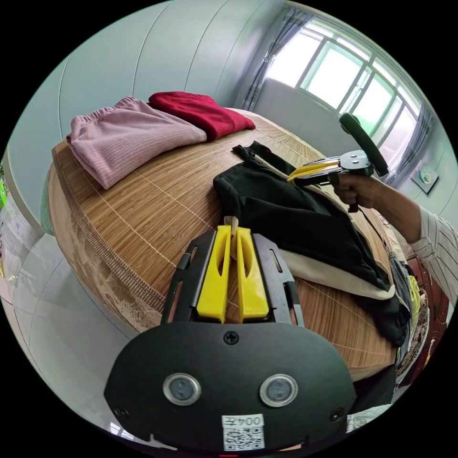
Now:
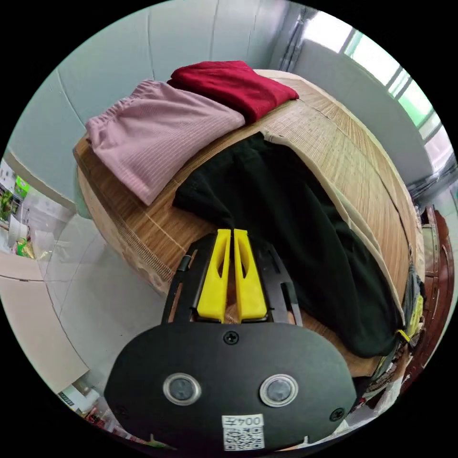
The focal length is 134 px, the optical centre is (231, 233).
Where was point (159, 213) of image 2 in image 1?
[116, 196]
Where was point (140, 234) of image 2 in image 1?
[92, 216]
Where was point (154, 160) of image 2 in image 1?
[123, 146]
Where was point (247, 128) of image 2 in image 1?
[209, 143]
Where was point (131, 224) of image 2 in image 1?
[85, 207]
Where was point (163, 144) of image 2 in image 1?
[133, 136]
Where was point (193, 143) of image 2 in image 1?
[160, 139]
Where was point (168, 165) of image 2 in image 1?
[134, 152]
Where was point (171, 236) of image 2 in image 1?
[124, 218]
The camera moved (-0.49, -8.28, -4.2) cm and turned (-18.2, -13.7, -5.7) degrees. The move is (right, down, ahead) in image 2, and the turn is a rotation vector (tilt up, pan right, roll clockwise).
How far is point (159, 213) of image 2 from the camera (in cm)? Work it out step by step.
In image 1: (116, 196)
Lens distortion: too large to triangulate
Estimated depth ≈ 19.7 cm
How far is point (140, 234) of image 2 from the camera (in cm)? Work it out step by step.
In image 1: (92, 216)
Lens distortion: too large to triangulate
Estimated depth ≈ 18.3 cm
